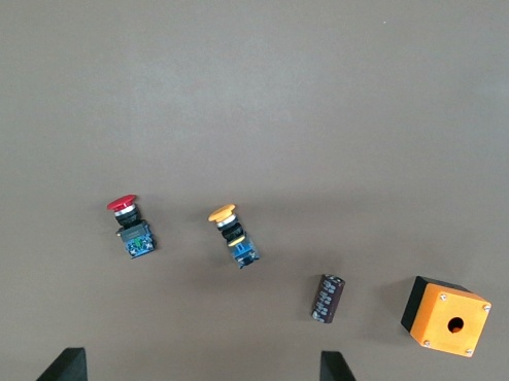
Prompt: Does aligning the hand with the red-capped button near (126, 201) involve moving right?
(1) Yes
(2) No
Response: 2

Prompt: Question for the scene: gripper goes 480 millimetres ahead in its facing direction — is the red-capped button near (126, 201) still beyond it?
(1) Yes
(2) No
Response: 2

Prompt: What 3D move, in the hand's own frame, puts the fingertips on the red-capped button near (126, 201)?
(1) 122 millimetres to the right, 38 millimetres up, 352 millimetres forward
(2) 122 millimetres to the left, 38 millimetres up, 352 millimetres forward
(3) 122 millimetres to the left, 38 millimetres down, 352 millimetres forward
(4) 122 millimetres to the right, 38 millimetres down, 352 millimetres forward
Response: 2

